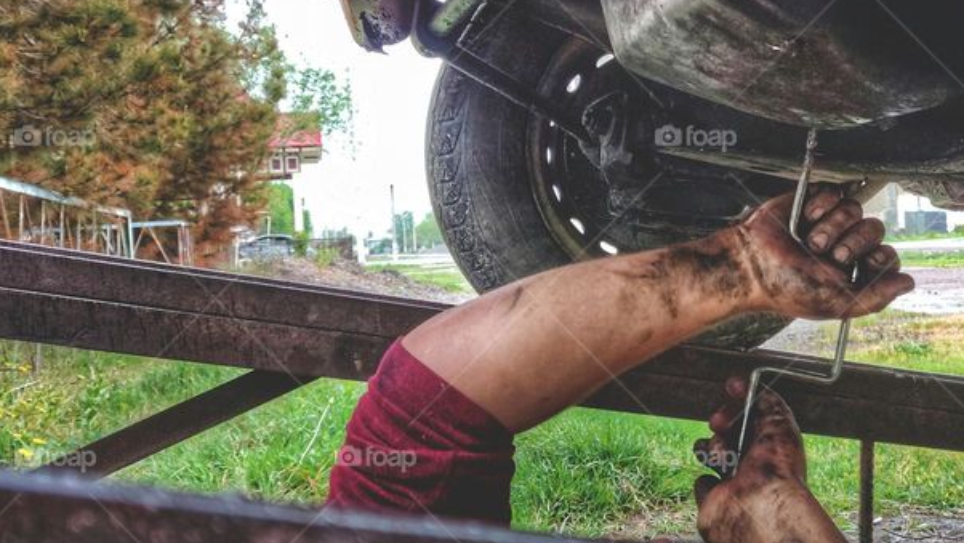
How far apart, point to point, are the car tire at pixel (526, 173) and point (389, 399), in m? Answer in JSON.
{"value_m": 0.58}
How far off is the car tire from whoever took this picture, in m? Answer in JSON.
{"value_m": 1.60}
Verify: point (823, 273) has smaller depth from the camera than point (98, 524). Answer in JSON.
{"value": false}
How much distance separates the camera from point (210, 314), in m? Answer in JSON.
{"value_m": 1.34}
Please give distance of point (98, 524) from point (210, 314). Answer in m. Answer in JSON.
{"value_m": 0.82}
